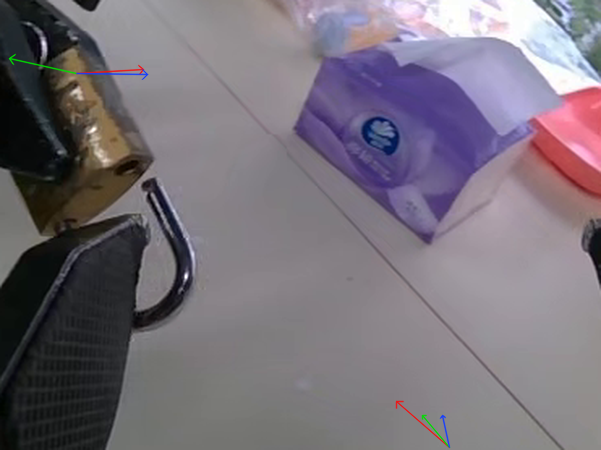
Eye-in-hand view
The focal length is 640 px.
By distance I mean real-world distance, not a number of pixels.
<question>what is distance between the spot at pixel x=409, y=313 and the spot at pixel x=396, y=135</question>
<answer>approximately 91mm</answer>
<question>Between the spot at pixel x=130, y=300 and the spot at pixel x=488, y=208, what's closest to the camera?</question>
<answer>the spot at pixel x=130, y=300</answer>
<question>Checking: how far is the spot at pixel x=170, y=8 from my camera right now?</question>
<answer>approximately 464mm</answer>
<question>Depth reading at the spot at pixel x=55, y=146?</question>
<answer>approximately 101mm</answer>
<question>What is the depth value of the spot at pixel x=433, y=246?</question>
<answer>approximately 352mm</answer>
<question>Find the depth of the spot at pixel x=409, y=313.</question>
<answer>approximately 307mm</answer>
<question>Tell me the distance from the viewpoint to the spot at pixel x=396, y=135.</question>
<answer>approximately 329mm</answer>
